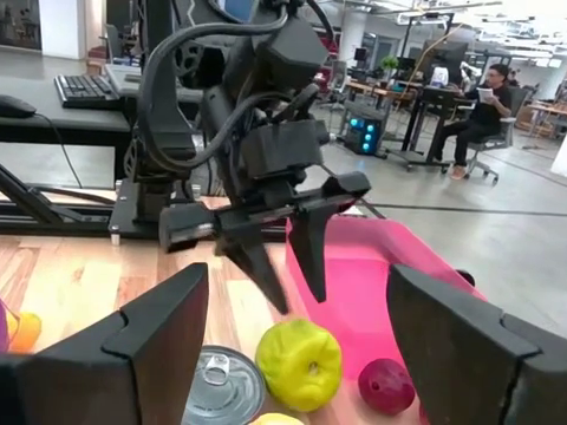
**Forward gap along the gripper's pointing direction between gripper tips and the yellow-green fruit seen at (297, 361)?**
Approx. 15.0 cm.

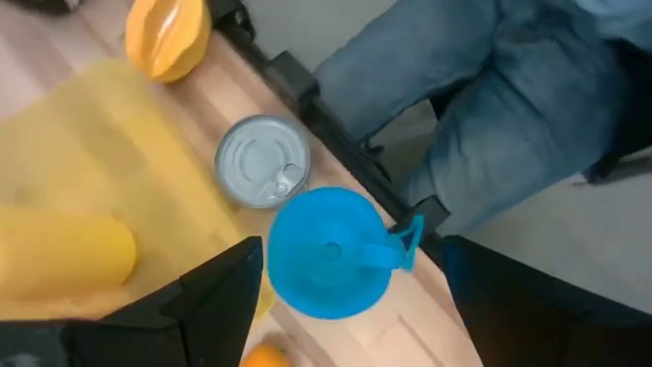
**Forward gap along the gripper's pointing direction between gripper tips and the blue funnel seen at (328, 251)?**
Approx. 1.2 cm.

